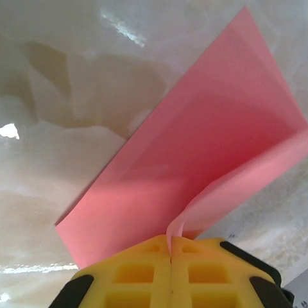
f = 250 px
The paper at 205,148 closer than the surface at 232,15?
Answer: no
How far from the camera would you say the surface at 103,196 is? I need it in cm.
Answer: 10.2 cm
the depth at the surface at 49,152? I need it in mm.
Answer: 80 mm
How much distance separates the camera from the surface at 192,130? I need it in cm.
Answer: 9.7 cm
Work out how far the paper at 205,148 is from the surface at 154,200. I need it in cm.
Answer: 3.4 cm
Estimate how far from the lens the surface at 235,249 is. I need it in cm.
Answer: 12.9 cm
